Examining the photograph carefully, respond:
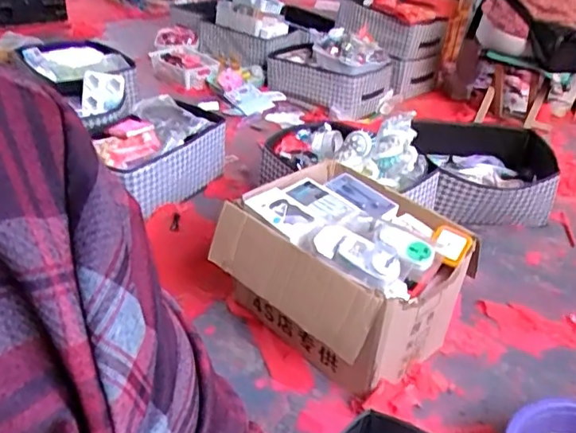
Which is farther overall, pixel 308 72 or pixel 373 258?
pixel 308 72

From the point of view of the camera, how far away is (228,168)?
1.845 metres

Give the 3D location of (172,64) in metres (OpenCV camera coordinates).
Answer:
(-0.556, -0.728, 2.681)

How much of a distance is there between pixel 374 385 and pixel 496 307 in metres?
0.449

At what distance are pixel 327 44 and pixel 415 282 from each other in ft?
6.421

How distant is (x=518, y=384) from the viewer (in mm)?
1123

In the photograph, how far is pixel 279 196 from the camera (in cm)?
110.9

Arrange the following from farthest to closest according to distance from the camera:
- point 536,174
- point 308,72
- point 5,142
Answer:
point 308,72 > point 536,174 > point 5,142

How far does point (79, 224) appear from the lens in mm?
191

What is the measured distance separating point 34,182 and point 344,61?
7.833 feet

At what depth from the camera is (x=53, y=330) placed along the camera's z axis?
176 millimetres

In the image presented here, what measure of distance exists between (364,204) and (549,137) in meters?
1.232

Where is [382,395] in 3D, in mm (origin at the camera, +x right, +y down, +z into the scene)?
(171, 325, 1014)

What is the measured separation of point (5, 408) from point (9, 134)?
0.088 meters

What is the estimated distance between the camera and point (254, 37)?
277.7 cm

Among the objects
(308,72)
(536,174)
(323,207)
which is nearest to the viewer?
(323,207)

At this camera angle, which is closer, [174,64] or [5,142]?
[5,142]

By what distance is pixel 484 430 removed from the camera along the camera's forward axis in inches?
39.78

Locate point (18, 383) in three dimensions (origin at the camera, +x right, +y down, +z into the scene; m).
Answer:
(-0.085, 0.052, 0.176)

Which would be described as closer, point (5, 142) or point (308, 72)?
point (5, 142)

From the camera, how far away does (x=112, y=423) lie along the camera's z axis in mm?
189

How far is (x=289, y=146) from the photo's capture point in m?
1.692
